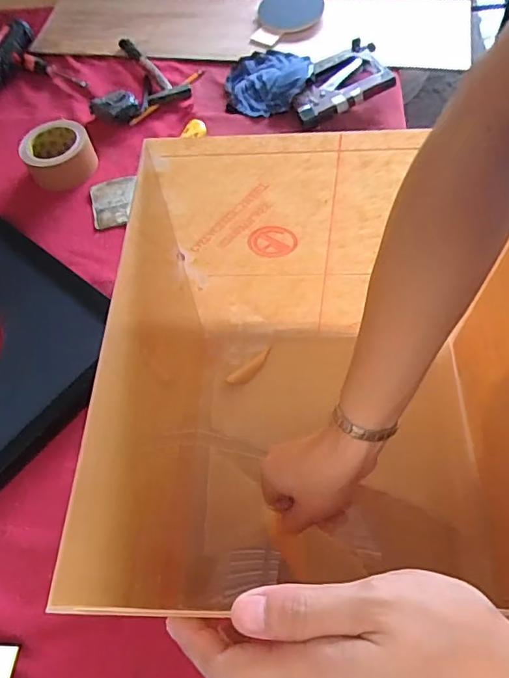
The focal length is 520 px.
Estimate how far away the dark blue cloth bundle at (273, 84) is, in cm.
87.7
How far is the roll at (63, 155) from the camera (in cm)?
80.6
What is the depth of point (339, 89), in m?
0.831
